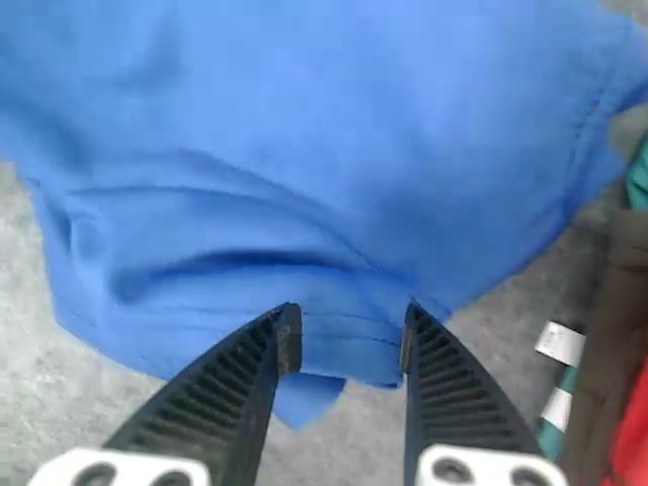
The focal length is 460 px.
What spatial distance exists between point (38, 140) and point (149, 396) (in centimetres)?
10.7

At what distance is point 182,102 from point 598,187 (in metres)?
0.148

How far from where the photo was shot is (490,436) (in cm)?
8.2

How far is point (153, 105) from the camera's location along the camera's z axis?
152mm

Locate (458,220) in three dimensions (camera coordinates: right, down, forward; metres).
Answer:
(0.051, -0.007, 0.167)

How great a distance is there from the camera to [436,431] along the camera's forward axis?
0.084 m

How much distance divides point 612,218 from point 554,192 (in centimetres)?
2.0

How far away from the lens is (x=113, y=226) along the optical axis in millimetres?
161

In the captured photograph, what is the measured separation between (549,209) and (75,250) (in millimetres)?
170

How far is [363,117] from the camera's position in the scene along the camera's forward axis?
0.511 feet

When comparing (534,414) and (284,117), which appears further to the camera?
(534,414)

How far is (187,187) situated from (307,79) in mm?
55

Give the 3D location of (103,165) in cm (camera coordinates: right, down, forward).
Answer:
(-7.3, -2.5, 15.7)

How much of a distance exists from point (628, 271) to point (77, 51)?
188 millimetres

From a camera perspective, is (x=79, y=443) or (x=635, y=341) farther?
(x=79, y=443)

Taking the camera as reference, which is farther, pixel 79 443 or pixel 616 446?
pixel 79 443

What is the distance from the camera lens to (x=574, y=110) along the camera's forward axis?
6.18 inches

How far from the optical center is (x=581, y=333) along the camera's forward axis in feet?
0.608

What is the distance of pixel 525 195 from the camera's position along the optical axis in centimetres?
16.4

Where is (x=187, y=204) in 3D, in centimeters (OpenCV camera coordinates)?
(-4.6, -1.2, 16.2)

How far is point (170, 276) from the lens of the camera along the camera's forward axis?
16.7 cm
